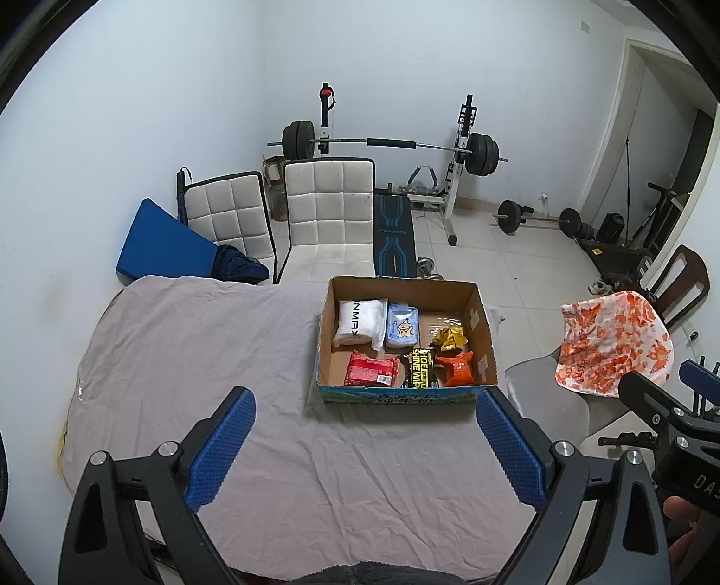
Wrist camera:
Locate a yellow bag and estimate the distance from the camera (centimeters). Return JSON.
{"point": [449, 337], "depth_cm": 57.0}
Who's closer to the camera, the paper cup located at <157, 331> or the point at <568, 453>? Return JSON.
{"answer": null}
At which pixel can you see a red pack, and how far away, in centimeters? Return JSON.
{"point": [370, 370], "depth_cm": 55.5}
At which pixel can you see an open cardboard box, and how far away, in centimeters? Return JSON.
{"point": [483, 321], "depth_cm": 55.5}
Give a pixel on a black-and-yellow wipes pack, and its distance along the optical axis in centimeters. Return JSON.
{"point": [421, 375], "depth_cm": 55.7}
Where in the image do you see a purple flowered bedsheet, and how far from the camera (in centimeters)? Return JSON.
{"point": null, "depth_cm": null}
